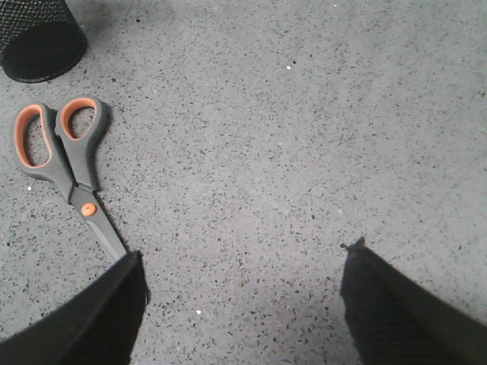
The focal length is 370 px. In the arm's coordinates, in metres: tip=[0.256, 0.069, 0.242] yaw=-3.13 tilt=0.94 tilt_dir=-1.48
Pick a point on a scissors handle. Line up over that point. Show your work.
Scissors handle: at (80, 148)
Spot straight below the gripper: (272, 342)
Gap right in the image ≈ -0.141 m
Gap up in the image ≈ 0.144 m
Image right, in the arm's axes = (cos(yaw), sin(yaw)) = (cos(-3.13), sin(-3.13)) = (-1.000, -0.012)
Image up, in the arm's axes = (-sin(yaw), cos(yaw)) = (0.012, -1.000)
Move = gap right × image right + gap up × image up = -0.141 × (-1.000, -0.012) + 0.144 × (0.012, -1.000) = (0.143, -0.142) m
New position = tip + move = (0.256, 0.069) + (0.143, -0.142) = (0.399, -0.073) m
Distance to move = √(0.143² + (-0.142)²) = 0.202 m
Lined up already (within 0.02 m)? 0.202 ≥ 0.02, so no
